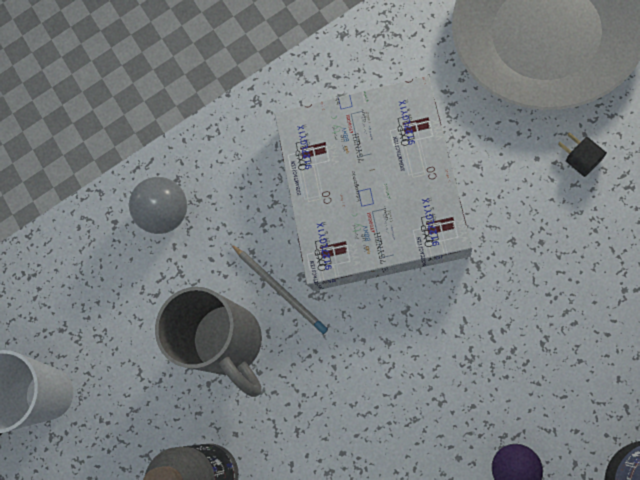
10 in: is the ball at pixel (158,205) farther than that from the camera? Answer: yes
Camera distance of the pen at pixel (281,290) (inches)? No need to be exact. Answer: 28
Tell me the distance from the viewpoint to the charger at pixel (584,155). Give it in inches. No need to be exact. Answer: 27
Find the real distance, not the image one, between the ball at pixel (158,205) and the box at pixel (371,184). Give it in inches. No need to be exact. Answer: 8
For this image, determine the depth of the point at (63,161). Give it in inches. No need to be exact. Answer: 64
The point at (70,37) vs the point at (311,284), which is nearer the lens? Answer: point at (311,284)
